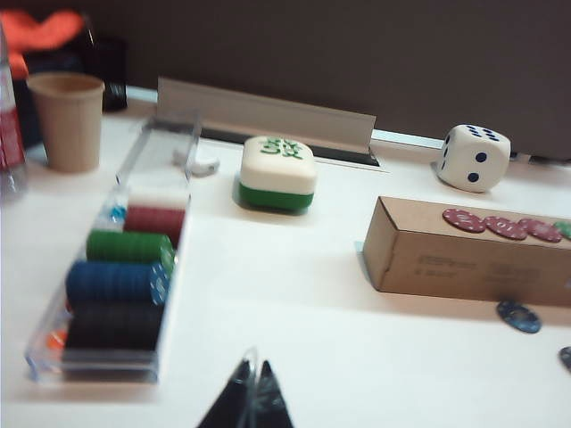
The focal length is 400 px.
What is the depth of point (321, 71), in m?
0.702
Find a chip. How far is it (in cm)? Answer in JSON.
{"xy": [516, 316], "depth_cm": 37.4}
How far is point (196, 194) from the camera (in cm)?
47.7
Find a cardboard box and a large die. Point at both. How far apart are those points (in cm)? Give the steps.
Cardboard box: at (417, 254), depth ≈ 35.7 cm
Large die: at (475, 152), depth ≈ 59.4 cm
Gap across the image ≈ 20.2 cm
Depth gap = 59.4 - 35.7 = 23.7 cm
Straight-line distance = sqrt(gap across the image^2 + depth gap^2) = sqrt(20.2^2 + 23.7^2) = 31.1 cm
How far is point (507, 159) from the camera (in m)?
0.597
